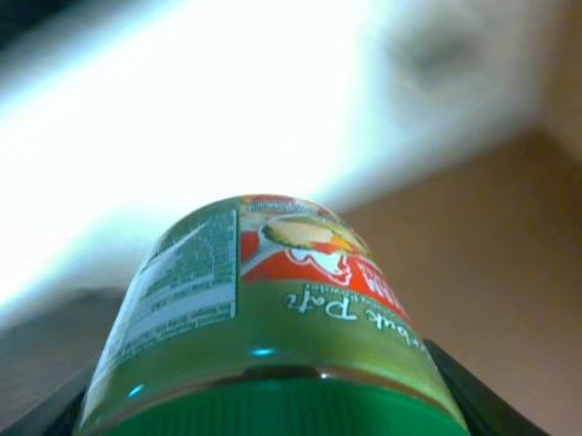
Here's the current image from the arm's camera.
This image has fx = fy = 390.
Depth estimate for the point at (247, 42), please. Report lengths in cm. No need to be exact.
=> Somewhere near 40 cm.
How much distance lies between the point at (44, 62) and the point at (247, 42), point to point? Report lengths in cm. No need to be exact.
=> I get 20 cm.
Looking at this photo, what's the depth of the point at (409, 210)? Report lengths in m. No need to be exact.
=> I'd estimate 0.65 m.
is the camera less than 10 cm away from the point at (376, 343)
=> Yes.
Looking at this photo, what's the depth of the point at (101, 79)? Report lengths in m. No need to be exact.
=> Maybe 0.38 m.
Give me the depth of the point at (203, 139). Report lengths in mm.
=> 478 mm from the camera.
